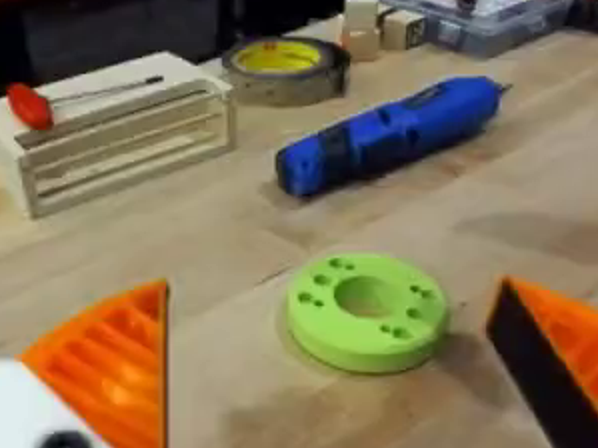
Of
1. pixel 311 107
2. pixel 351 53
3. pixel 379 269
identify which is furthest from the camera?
pixel 351 53

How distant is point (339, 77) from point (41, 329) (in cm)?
37.7

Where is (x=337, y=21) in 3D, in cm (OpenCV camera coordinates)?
(3.9, -22.7, 85.9)

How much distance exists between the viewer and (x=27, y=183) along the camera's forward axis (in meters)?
0.50

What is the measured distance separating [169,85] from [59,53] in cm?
271.6

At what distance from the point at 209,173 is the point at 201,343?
19.6cm

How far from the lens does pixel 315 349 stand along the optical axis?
0.41 metres

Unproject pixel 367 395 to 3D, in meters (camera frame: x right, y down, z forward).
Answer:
(0.035, 0.090, 0.391)

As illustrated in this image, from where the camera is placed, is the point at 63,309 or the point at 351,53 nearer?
the point at 63,309

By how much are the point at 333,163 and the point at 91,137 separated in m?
0.18

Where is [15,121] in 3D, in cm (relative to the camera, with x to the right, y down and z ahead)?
(-21.4, -8.0, 53.1)

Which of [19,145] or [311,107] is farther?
[311,107]

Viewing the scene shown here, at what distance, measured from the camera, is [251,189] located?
559 millimetres

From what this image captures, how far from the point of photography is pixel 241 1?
2.98 metres

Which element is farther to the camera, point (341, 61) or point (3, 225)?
point (341, 61)

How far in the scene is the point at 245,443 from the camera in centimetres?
35.9

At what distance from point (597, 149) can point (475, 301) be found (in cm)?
22.3

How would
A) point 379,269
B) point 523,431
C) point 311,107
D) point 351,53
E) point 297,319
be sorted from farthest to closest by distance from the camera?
point 351,53 → point 311,107 → point 379,269 → point 297,319 → point 523,431

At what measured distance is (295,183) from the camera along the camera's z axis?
0.53m

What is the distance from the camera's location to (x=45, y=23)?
11.047 feet

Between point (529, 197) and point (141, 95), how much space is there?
29.5cm

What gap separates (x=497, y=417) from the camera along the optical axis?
1.259 feet

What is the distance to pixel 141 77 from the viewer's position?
1.978 feet
